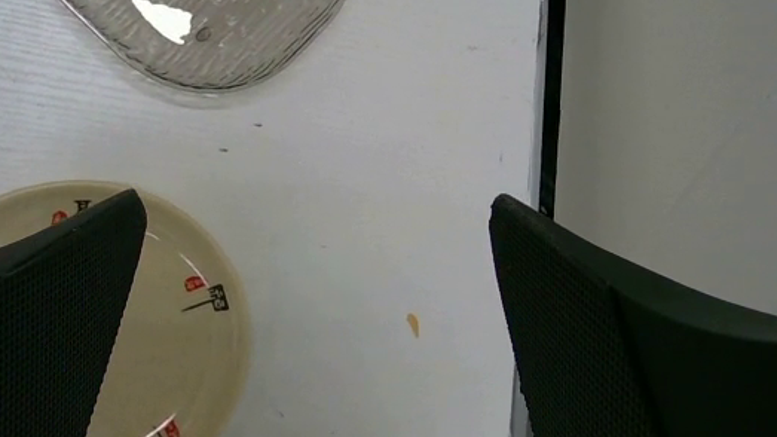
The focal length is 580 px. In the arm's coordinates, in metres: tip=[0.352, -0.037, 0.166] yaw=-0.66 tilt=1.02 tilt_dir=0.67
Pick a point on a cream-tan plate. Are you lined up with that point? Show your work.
Cream-tan plate: pixel (170, 393)
Going straight down, the gripper lands at: (216, 200)
Offset right in the image ≈ -0.021 m
Offset up in the image ≈ -0.092 m
Image right, in the arm's axes = (cos(yaw), sin(yaw)) = (cos(-0.66), sin(-0.66)) = (0.790, -0.613)
Image up, in the arm's axes = (-sin(yaw), cos(yaw)) = (0.613, 0.790)
Move = offset right * image right + offset up * image up = -0.021 * (0.790, -0.613) + (-0.092) * (0.613, 0.790) = (-0.073, -0.060) m
Target = tip + move = (0.352, -0.037) + (-0.073, -0.060) = (0.279, -0.097) m
Distance to move = sqrt((-0.073)^2 + (-0.060)^2) = 0.094 m
Lined up (within 0.02 m)? 0.094 >= 0.02, so no
